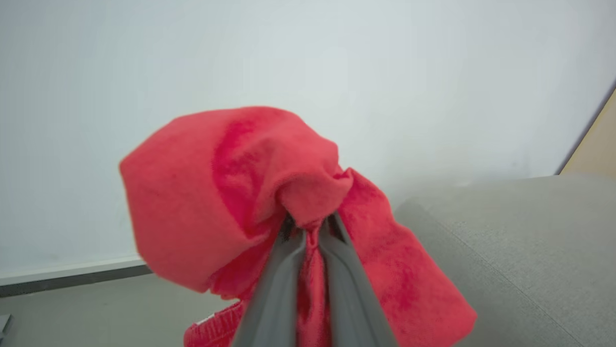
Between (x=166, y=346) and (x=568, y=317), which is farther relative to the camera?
(x=166, y=346)

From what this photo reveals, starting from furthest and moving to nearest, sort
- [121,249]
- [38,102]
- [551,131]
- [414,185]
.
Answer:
[551,131] → [414,185] → [121,249] → [38,102]

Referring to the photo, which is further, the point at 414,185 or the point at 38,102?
the point at 414,185

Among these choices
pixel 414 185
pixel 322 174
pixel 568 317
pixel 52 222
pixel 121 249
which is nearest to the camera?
pixel 322 174

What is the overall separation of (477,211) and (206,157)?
617 millimetres

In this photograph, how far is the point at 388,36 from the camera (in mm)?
618

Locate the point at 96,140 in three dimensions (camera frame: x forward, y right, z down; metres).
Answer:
(0.481, -0.423, -0.066)

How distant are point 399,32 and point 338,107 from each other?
23.5 cm

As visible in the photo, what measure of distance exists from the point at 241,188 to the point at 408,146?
0.827 m

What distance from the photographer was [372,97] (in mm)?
681

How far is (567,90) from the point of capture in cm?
103.9

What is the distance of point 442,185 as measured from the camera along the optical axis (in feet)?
3.345

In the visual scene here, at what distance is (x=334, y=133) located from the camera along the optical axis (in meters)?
0.689

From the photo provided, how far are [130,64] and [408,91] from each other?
2.204 feet

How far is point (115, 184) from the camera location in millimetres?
531

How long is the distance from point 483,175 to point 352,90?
848 mm

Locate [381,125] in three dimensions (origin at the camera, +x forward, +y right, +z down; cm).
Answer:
(74.1, 21.8, -14.3)

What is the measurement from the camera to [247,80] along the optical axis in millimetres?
541

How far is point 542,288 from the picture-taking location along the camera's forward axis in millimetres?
382

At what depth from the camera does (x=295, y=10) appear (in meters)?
0.514

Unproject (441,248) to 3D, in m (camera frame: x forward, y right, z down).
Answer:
(0.503, 0.278, 0.155)

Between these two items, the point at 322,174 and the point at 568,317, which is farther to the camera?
the point at 568,317

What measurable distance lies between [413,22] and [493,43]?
335 mm
